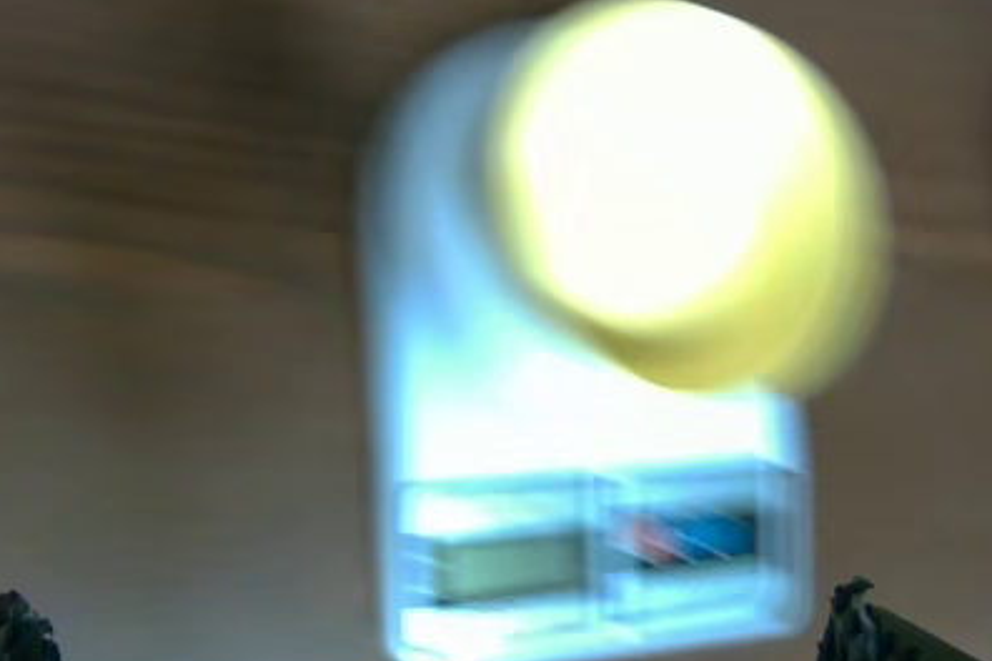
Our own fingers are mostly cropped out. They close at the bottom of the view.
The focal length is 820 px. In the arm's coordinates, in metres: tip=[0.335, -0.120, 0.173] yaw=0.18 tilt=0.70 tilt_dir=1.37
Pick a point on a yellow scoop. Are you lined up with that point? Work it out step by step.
Yellow scoop: at (687, 186)
Spot straight below the gripper: (268, 561)
Error right in the picture: about 0.126 m
Error up in the picture: about 0.125 m
Picture right, in the arm's axes = (cos(yaw), sin(yaw)) = (cos(0.18), sin(0.18)) = (0.984, 0.179)
Picture up, in the arm's axes = (-sin(yaw), cos(yaw)) = (-0.179, 0.984)
Move = error right * picture right + error up * picture up = 0.126 * (0.984, 0.179) + 0.125 * (-0.179, 0.984) = (0.102, 0.146) m
Target = tip + move = (0.335, -0.120) + (0.102, 0.146) = (0.437, 0.026) m
Length of the move = sqrt(0.102^2 + 0.146^2) = 0.178 m
Lined up (within 0.02 m)? 0.178 >= 0.02, so no
